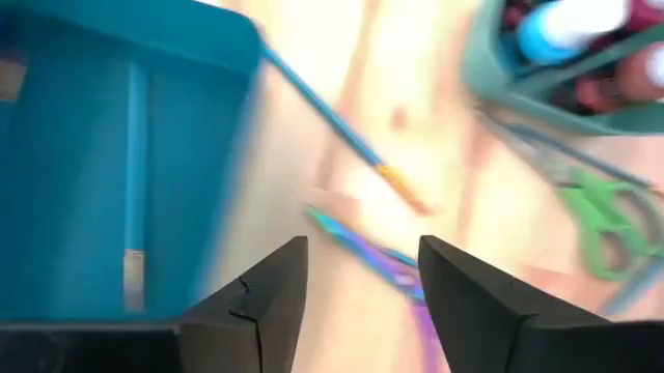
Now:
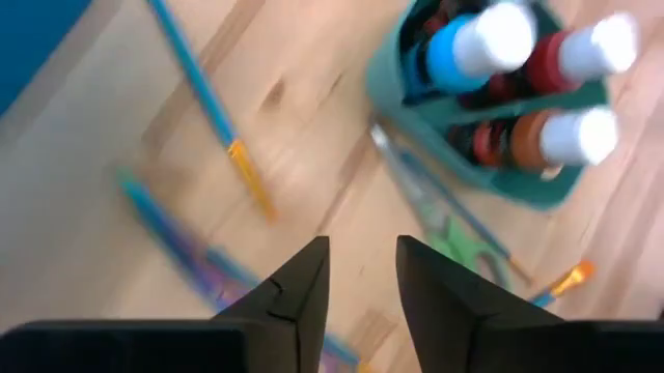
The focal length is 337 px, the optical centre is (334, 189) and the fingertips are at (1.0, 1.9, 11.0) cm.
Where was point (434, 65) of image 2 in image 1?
[530, 47]
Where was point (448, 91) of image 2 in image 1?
[549, 63]
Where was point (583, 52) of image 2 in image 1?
out of view
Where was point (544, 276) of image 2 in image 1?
out of view
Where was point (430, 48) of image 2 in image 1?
[521, 34]
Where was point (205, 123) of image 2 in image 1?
[354, 153]
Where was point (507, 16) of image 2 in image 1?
out of view
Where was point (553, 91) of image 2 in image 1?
[649, 25]
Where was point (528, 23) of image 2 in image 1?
out of view
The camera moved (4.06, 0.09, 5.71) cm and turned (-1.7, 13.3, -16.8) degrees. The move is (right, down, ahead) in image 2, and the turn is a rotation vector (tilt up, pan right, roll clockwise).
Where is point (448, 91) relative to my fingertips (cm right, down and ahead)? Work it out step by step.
Same point in image 1: (549, 63)
Lens distortion: small, but the point shifts too little to triangulate reliably
Depth by eye ≈ 17.4 cm
Right of the camera = (x − centre x) × depth ÷ focal length = (448 − 334) × 17.4 ÷ 337 = 5.9 cm
Down from the camera = (y − centre y) × depth ÷ focal length = (91 − 189) × 17.4 ÷ 337 = -5.1 cm
Offset = (right, down, depth) − fingertips = (5.9, -5.1, 17.4) − (1.0, 1.9, 11.0) = (4.9, -7.0, 6.4) cm
Between the fingers? no
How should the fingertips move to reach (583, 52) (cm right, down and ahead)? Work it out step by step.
Same point in image 1: out of view, so can't triangulate
Depth by eye ≈ 16.6 cm
Right of the camera ≈ 12.4 cm
Down from the camera ≈ -6.9 cm
Offset = (right, down, depth) − fingertips = (12.4, -6.9, 16.6) − (1.0, 1.9, 11.0) = (11.4, -8.8, 5.6) cm
Between the fingers? no
